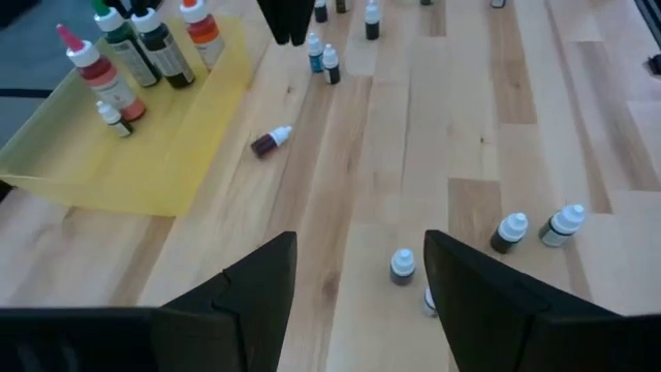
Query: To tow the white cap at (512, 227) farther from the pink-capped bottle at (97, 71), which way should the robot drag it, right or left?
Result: right
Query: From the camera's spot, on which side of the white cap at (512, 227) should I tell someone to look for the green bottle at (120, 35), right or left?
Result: left
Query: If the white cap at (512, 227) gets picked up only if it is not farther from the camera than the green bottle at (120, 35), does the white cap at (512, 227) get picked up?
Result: yes
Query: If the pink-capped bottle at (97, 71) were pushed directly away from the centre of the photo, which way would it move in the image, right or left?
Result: left
